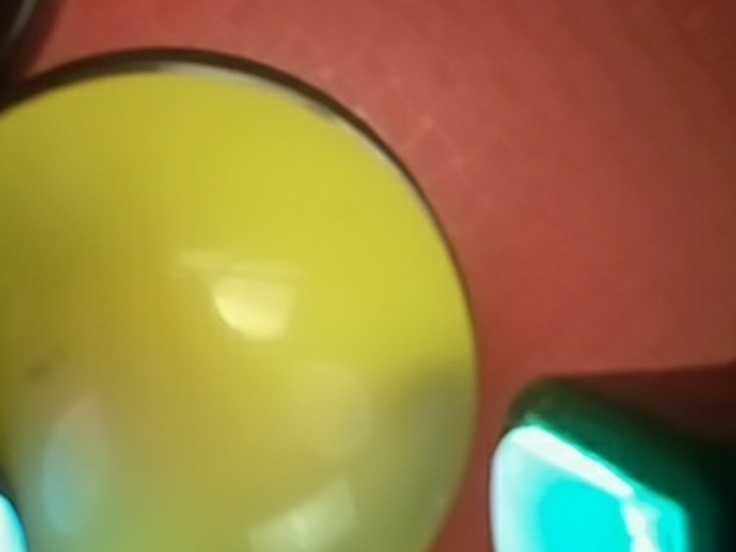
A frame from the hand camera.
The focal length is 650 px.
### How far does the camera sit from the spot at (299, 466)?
71 mm

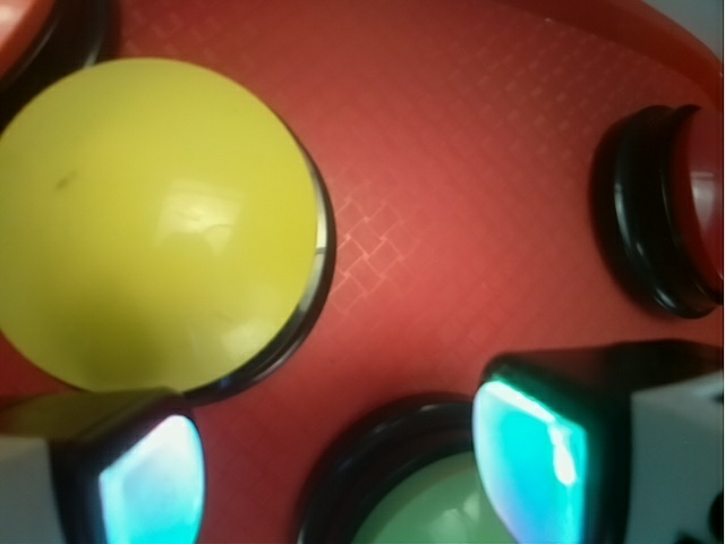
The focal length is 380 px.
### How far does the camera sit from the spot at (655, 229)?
115 mm

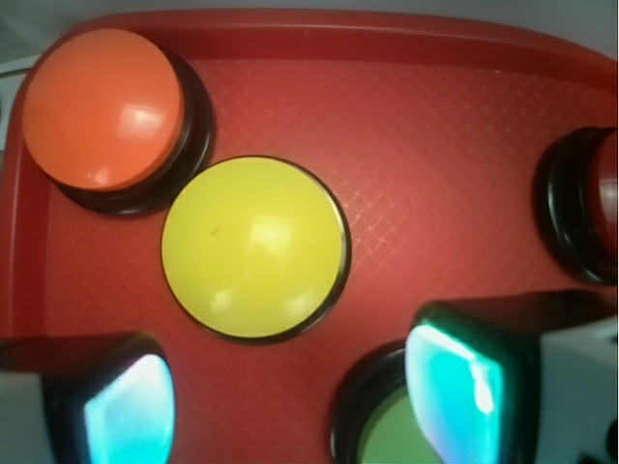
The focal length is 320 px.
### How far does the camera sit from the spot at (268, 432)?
142 mm

